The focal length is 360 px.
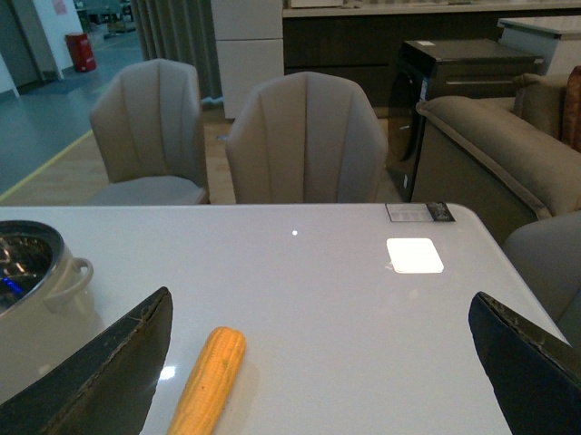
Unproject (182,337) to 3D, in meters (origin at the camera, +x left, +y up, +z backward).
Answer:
(0.155, -0.165, -0.512)

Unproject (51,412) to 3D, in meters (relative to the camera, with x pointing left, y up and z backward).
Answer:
(0.040, -0.032, -0.059)

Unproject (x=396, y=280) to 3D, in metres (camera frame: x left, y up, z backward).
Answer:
(-0.182, -0.102, -0.625)

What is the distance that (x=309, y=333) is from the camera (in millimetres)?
525

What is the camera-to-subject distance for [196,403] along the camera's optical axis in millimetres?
377

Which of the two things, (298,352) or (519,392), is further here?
(298,352)

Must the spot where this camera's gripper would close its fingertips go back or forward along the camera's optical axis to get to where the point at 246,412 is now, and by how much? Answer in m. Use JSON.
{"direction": "forward", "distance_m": 0.319}

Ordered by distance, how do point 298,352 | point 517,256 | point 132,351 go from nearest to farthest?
1. point 132,351
2. point 298,352
3. point 517,256

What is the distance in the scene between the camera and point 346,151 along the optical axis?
1005mm

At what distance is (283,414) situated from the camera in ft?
1.38

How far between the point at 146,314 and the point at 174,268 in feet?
1.97

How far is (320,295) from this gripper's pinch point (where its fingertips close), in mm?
505

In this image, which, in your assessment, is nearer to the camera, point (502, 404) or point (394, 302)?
point (502, 404)

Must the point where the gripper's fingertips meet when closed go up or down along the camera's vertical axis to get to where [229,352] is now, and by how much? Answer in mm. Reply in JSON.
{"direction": "down", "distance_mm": 135}

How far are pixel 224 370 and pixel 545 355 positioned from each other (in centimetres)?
39.1

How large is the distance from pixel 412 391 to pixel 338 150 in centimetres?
70.0

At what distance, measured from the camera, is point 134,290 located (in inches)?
23.65

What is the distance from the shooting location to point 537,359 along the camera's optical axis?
2.97 inches

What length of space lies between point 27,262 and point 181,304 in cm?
22.3

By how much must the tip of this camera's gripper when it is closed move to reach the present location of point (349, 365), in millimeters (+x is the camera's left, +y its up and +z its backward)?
(-69, -169, -379)

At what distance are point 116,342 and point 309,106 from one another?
1.00 meters

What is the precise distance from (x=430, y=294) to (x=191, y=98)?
3.177 ft

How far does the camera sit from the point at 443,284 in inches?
24.37

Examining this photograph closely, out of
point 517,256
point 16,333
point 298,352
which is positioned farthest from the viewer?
point 517,256

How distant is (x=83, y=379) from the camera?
0.217 feet

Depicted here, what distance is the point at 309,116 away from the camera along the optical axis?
1.01 meters

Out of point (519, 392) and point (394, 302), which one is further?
point (394, 302)
